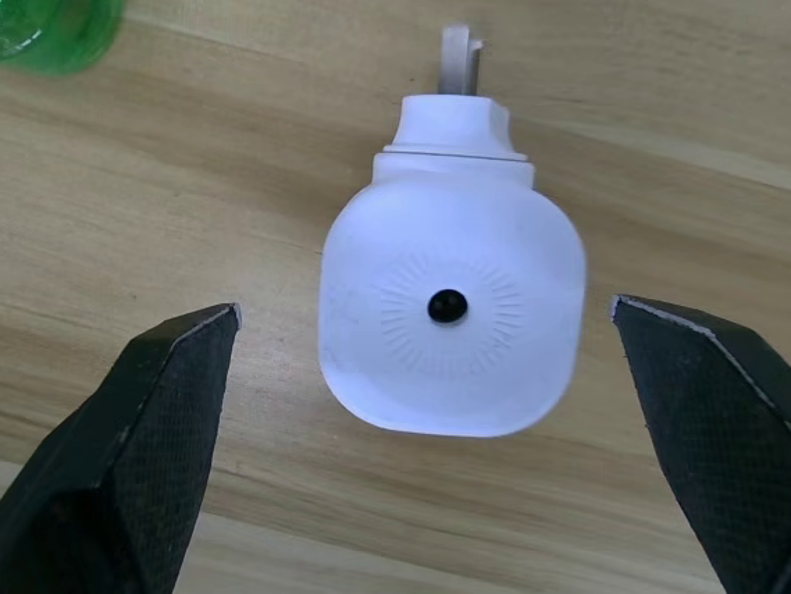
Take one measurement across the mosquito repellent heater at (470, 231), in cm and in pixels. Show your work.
Real span ≈ 4.9 cm
Edge pixels: (336, 222), (580, 240)
Span in pixels = √((580 − 336)² + (240 − 222)²) = 245 px
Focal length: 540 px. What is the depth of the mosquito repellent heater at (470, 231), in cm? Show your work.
Depth = focal length × real span / span in pixels = 540 × 4.9 / 245 = 10.8 cm
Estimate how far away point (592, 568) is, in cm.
16.5
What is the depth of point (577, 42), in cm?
13.8
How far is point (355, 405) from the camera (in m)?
0.11
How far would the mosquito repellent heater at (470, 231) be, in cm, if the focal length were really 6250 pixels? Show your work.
Depth = focal length × real span / span in pixels = 6250 × 4.9 / 245 = 125.0 cm
